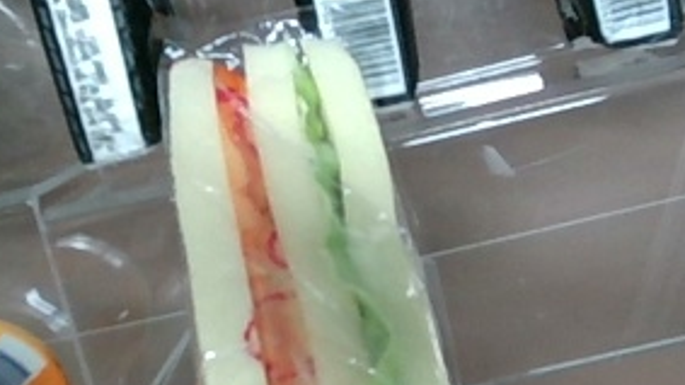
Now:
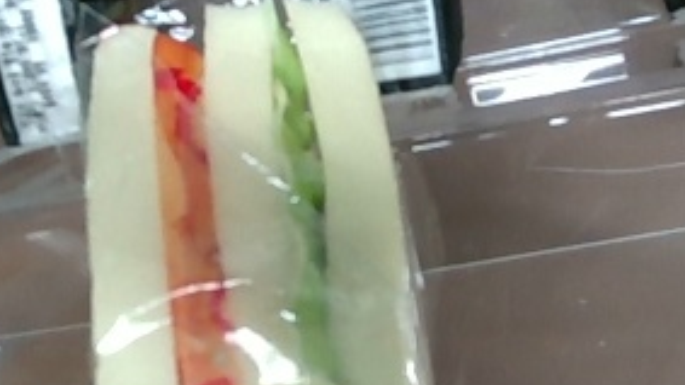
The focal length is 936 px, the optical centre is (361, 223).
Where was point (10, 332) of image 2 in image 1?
[87, 306]
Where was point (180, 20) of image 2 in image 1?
[228, 55]
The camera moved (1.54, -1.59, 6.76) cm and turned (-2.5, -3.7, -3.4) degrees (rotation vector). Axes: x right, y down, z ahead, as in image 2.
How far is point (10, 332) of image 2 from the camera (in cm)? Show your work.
Match in image 1: (87, 306)
Lens distortion: small
With the camera's turn undone = (87, 306) rotated by (2.5, 3.7, 3.4) degrees = (149, 250)
Parallax in x = 149 - 10 = 139 px
Pixels from centre = 149 - 361 = -212 px
Depth = (focal length · move right - pixels from centre · move ahead) / parallax = (936 · 1.54 - (-212) · 6.76) / 139 = (1441.44 - (-1433.12)) / 139 = 2874.56 / 139 = 20.7 cm
